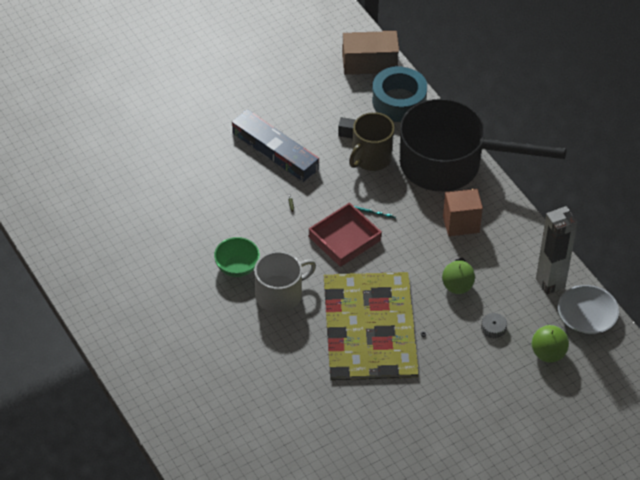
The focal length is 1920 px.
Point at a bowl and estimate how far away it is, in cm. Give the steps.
Pixel: (588, 309)
Edges: (558, 309), (618, 309)
Apparent span = 618 - 558 = 60 px
Physical span ~ 11.4 cm
Depth = focal length * physical span / apparent span = 1920 * 11.4 / 60 = 364.8 cm
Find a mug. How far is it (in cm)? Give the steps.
Pixel: (280, 281)
Edges: (272, 311), (289, 254)
Apparent span = sqrt((289 - 272)**2 + (311 - 254)**2) = 59 px
Physical span ~ 11.3 cm
Depth = focal length * physical span / apparent span = 1920 * 11.3 / 59 = 367.7 cm
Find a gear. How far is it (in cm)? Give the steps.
Pixel: (494, 325)
Edges: (481, 323), (506, 328)
Apparent span = sqrt((506 - 481)**2 + (328 - 323)**2) = 25 px
Physical span ~ 4.7 cm
Depth = focal length * physical span / apparent span = 1920 * 4.7 / 25 = 361.0 cm
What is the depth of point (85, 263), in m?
3.74
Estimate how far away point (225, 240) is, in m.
3.73
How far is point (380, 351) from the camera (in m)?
3.60
